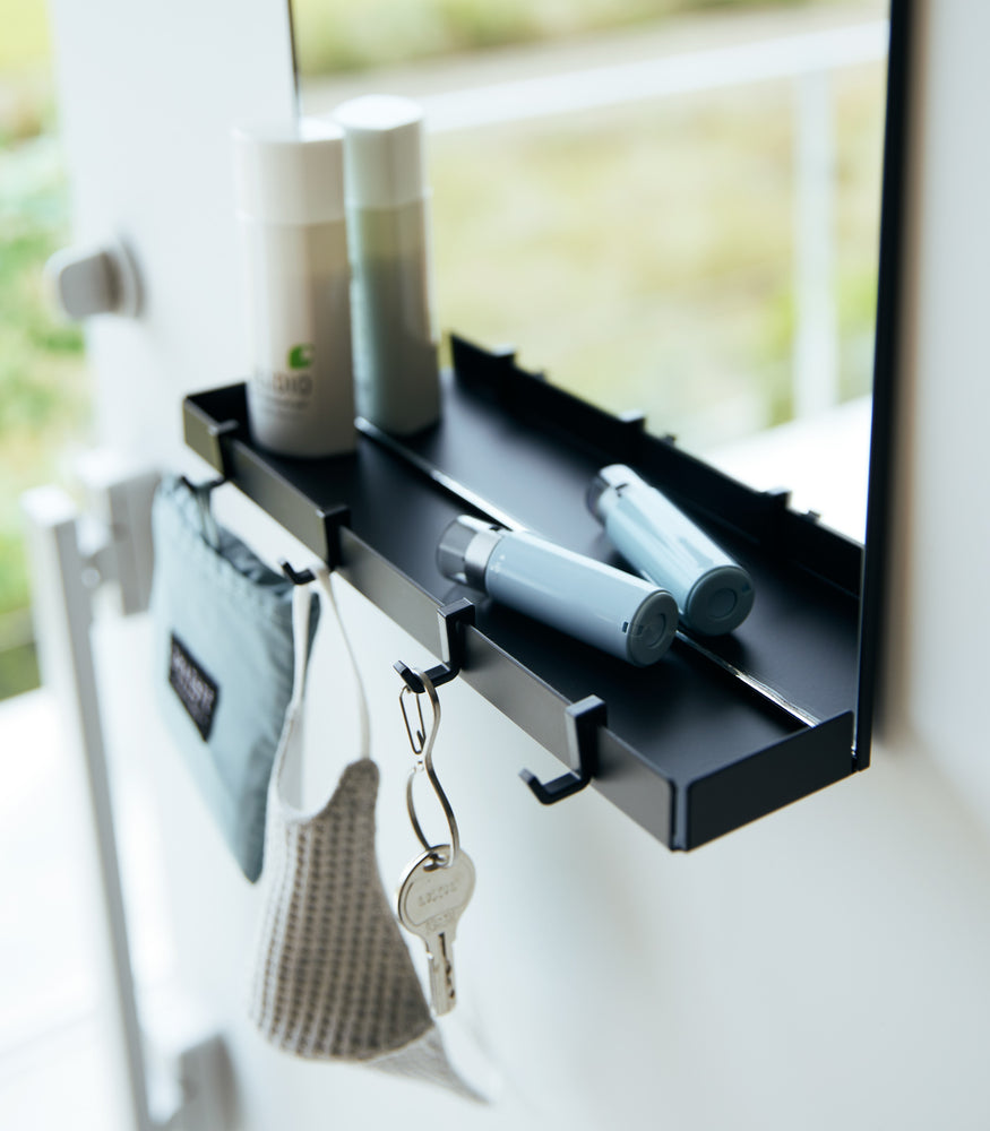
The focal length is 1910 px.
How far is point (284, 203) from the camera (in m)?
0.712
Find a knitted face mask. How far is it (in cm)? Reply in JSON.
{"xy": [336, 920], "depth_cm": 78.8}
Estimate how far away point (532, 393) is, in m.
0.797
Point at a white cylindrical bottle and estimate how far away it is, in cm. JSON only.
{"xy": [297, 287], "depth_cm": 72.6}
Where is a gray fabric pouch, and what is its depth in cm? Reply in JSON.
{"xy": [220, 659], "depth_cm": 84.9}
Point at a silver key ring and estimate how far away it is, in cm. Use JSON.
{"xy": [428, 767], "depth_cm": 67.5}
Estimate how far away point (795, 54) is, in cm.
66.6
